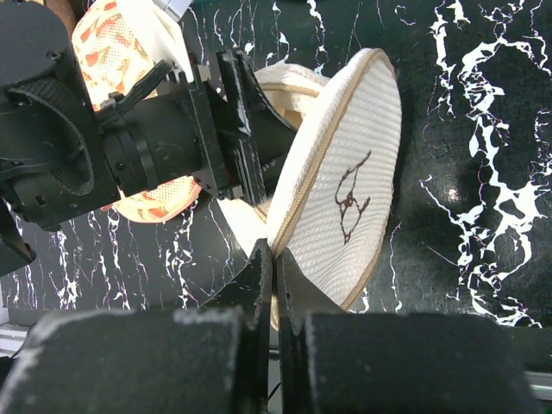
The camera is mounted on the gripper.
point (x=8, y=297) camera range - 0.656 meters
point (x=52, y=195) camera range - 0.183 meters
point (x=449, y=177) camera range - 0.269 meters
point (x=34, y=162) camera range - 0.157 meters
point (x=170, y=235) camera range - 0.426 meters
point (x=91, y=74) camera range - 0.407 meters
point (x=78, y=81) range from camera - 0.148 meters
